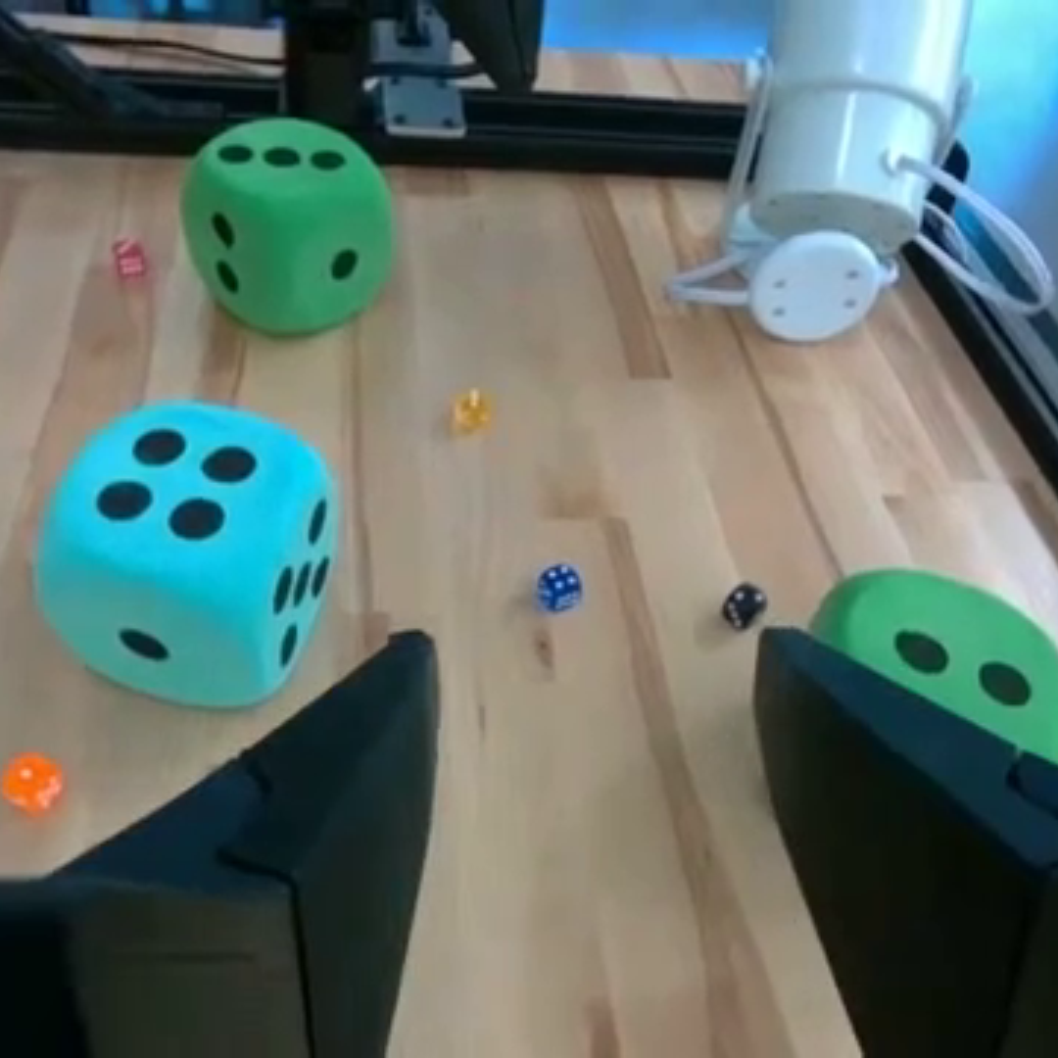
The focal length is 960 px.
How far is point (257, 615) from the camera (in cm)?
30.8
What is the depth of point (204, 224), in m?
0.46
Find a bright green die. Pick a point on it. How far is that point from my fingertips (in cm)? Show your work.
Where the fingertips would meet: pixel (621, 690), depth ≈ 10.9 cm
Bright green die: pixel (286, 210), depth ≈ 44.0 cm
Ahead = object depth - fingertip depth = 44.0 - 10.9 = 33.1 cm
Right of the fingertips ≈ -12.2 cm
Down from the fingertips ≈ -16.4 cm
Distance = √(ahead² + right² + down²) = √(33.1² + (-12.2)² + (-16.4)²) = 38.9 cm
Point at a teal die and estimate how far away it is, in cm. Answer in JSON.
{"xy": [189, 518], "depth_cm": 30.7}
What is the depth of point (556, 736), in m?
0.36
